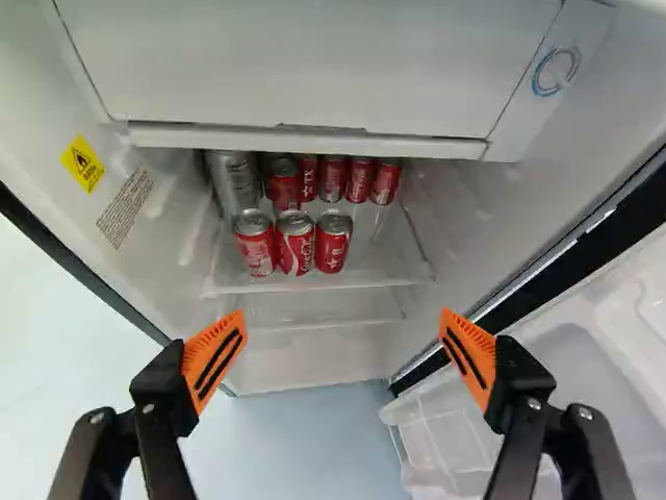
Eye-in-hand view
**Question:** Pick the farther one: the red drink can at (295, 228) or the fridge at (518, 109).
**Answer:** red drink can

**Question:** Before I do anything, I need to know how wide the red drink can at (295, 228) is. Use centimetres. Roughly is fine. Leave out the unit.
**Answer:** 5

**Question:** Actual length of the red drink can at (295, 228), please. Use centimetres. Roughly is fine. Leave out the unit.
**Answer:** 11

